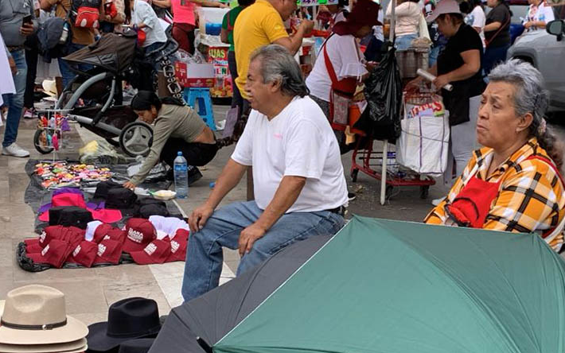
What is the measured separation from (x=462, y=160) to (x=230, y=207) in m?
3.82

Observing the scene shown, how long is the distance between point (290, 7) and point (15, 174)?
10.6ft

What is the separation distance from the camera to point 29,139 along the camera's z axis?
1085cm

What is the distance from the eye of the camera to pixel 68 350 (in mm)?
3853

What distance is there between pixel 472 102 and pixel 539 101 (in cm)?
438

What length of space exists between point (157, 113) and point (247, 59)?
4.44ft

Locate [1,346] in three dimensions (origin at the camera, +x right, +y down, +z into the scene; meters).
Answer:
(-1.20, 0.72, 3.84)

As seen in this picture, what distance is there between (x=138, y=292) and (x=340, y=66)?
345 centimetres

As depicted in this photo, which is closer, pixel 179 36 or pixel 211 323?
pixel 211 323

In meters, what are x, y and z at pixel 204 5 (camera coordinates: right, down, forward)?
(-0.99, -2.18, 11.69)

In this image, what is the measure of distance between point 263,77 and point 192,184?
4.18 m

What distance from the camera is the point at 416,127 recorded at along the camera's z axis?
819cm

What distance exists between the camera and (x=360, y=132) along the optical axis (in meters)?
8.44

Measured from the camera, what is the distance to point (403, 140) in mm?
8251

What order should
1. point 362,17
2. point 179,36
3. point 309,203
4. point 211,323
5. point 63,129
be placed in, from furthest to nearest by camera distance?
point 179,36 → point 63,129 → point 362,17 → point 309,203 → point 211,323

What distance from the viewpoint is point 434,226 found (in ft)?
9.23

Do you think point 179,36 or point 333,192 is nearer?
point 333,192

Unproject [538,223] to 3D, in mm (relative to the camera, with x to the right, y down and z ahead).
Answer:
(990, 184, 3626)

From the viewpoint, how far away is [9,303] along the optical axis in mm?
3979

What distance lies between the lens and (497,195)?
3714mm

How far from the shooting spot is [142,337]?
13.8 ft

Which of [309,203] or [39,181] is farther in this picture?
[39,181]

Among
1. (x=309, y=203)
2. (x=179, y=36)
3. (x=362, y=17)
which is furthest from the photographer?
(x=179, y=36)
